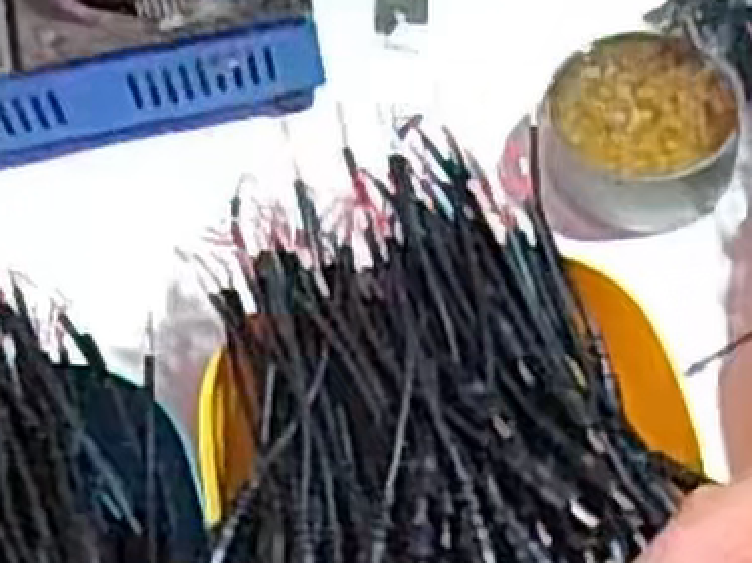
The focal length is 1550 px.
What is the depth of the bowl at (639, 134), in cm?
51.5
